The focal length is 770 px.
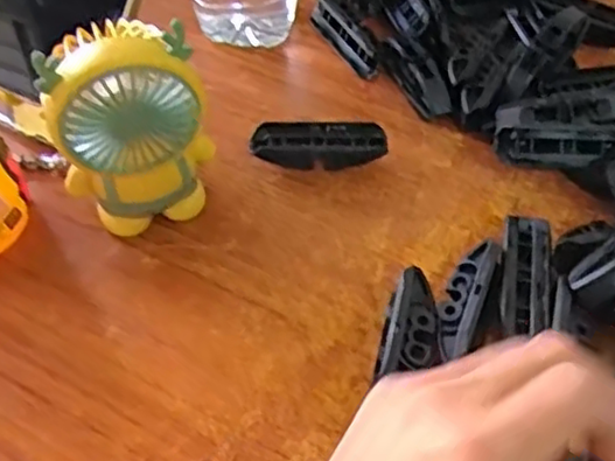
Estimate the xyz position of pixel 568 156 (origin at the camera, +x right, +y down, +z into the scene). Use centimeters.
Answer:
(13.4, -3.8, 38.9)

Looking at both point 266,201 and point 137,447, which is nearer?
point 137,447

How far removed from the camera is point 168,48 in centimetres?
33.1

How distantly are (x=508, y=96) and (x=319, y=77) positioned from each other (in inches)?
4.62

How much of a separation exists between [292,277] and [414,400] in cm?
17.0

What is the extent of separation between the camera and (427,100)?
44.5 cm

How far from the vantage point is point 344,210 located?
0.405 meters

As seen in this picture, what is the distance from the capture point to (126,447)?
32.9 cm

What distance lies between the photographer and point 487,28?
1.547 feet

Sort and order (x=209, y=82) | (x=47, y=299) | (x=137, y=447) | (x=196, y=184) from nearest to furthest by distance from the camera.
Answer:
1. (x=137, y=447)
2. (x=47, y=299)
3. (x=196, y=184)
4. (x=209, y=82)

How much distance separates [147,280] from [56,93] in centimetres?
10.1

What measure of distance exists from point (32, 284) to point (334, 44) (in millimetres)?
234

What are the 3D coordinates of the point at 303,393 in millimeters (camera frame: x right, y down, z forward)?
(-1, 72, 340)

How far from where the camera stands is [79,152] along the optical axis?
34.4 cm

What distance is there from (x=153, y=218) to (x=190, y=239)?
0.071 ft

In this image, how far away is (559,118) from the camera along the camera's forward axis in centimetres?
40.0

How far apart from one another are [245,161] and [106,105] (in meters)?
0.107

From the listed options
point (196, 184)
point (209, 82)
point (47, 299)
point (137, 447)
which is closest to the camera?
point (137, 447)

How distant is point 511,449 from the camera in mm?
195

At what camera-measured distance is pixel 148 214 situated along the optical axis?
39.1cm

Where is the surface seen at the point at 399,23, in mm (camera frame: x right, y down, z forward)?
(57, -129, 478)

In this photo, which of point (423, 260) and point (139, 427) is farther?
point (423, 260)

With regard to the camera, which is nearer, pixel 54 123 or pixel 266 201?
pixel 54 123
